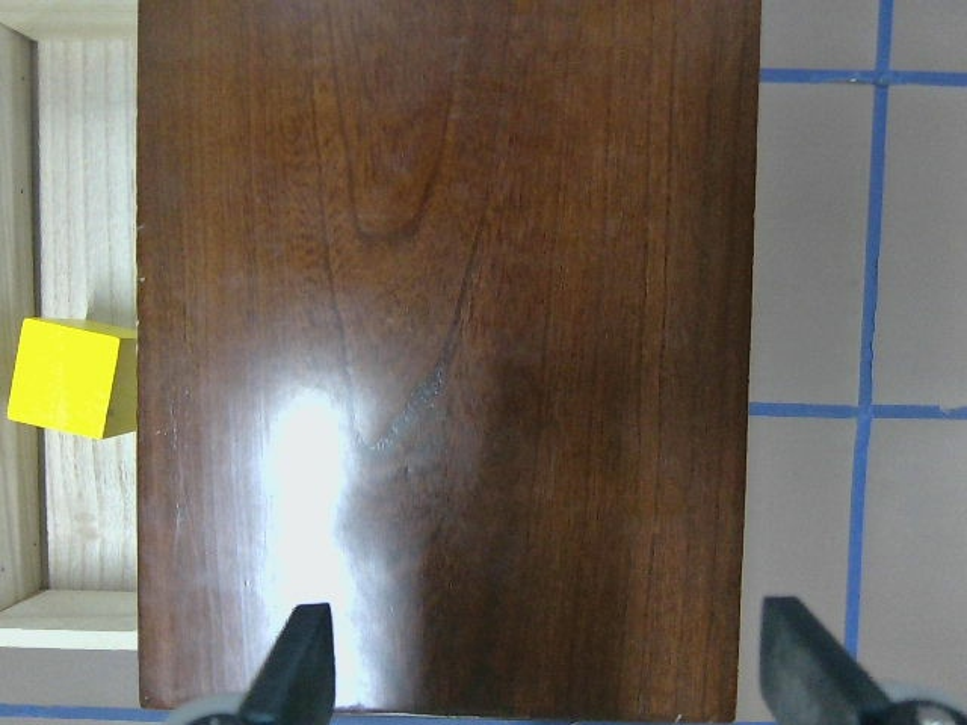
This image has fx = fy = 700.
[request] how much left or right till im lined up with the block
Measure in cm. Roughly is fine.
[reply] 21 left
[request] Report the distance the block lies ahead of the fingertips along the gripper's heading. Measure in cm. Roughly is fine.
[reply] 17
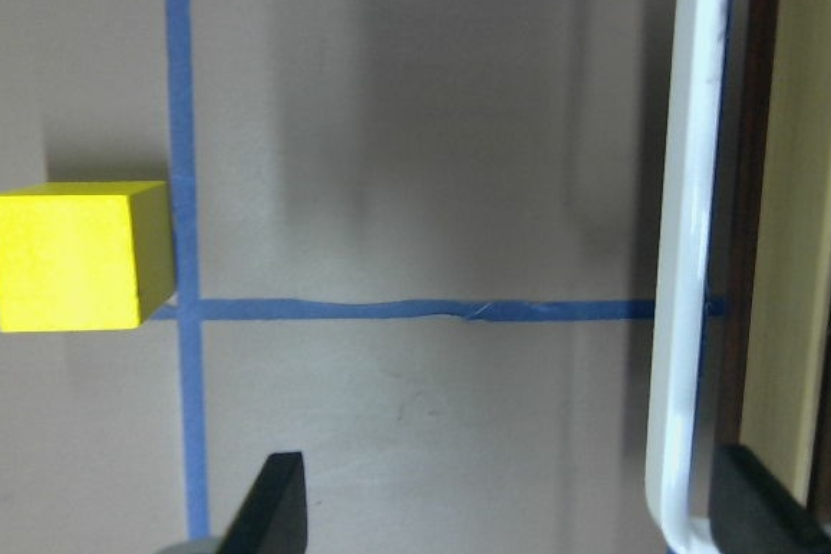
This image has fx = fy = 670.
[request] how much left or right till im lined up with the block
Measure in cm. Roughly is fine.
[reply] 15 left
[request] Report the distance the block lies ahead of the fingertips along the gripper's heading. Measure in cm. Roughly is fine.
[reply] 9
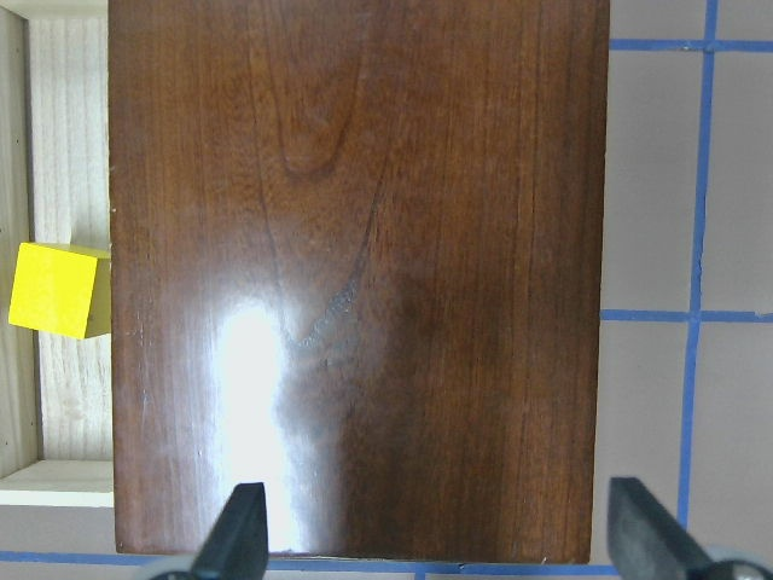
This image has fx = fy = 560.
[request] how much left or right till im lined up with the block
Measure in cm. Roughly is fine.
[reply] 21 left
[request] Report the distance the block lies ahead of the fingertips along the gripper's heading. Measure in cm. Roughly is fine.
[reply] 18
